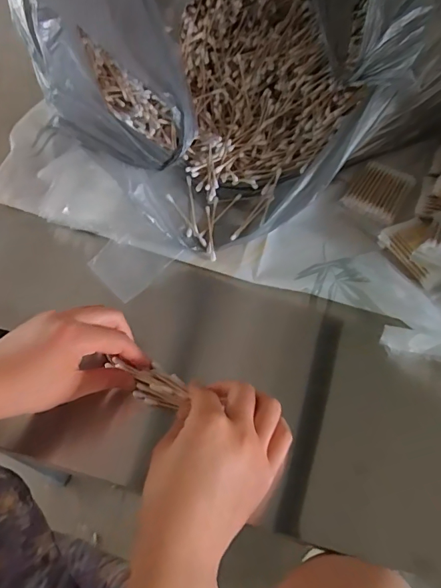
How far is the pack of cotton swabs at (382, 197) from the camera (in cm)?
47.6
